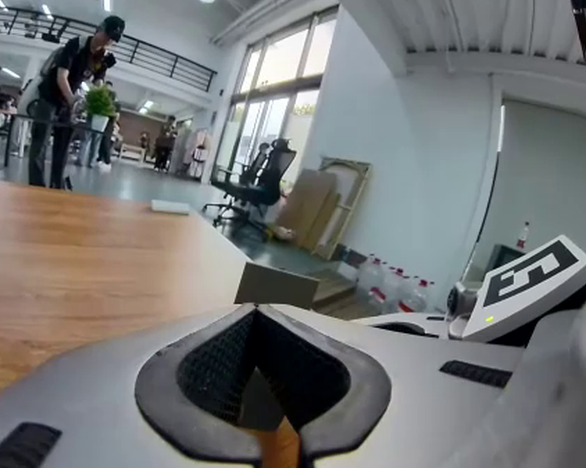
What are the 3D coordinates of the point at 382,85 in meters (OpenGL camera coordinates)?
(1.175, 1.748, -2.159)

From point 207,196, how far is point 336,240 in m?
2.371

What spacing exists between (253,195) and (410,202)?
1.615 metres

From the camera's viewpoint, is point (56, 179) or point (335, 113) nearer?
point (56, 179)

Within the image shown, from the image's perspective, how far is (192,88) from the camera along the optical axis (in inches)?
172.05

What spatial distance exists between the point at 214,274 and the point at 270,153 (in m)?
2.218

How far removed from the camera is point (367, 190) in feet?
7.769

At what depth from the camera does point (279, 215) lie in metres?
2.810

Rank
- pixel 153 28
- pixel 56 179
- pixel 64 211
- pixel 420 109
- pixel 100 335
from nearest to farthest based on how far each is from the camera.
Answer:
1. pixel 100 335
2. pixel 64 211
3. pixel 56 179
4. pixel 420 109
5. pixel 153 28

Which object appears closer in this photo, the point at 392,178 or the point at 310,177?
the point at 392,178

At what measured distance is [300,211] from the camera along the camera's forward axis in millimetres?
2633

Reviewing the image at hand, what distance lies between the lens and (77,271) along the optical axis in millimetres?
251

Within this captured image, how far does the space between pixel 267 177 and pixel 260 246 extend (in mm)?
750

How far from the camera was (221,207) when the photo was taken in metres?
2.724

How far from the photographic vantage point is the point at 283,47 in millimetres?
3633

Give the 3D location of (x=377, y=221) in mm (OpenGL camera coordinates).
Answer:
(923, 122, -2301)

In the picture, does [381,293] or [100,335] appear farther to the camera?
[381,293]

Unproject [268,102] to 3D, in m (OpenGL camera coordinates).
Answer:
(-0.428, 2.774, -3.877)

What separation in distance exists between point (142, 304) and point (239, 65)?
6.247 m

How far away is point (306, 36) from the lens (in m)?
3.122

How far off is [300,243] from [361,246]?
692 millimetres

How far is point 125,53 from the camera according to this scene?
9.674 feet

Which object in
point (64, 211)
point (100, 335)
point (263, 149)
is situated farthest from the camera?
point (263, 149)
